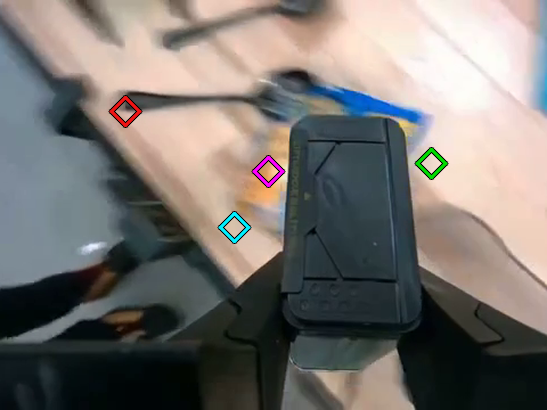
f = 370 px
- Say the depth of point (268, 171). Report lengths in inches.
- Approximately 11.3 inches
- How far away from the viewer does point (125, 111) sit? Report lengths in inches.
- Approximately 14.8 inches
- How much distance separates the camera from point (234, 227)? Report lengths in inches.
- Approximately 13.5 inches
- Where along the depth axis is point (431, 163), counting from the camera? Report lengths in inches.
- Approximately 11.5 inches
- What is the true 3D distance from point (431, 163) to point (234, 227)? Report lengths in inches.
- Approximately 7.1 inches
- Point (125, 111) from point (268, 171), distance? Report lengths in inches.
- Approximately 7.0 inches
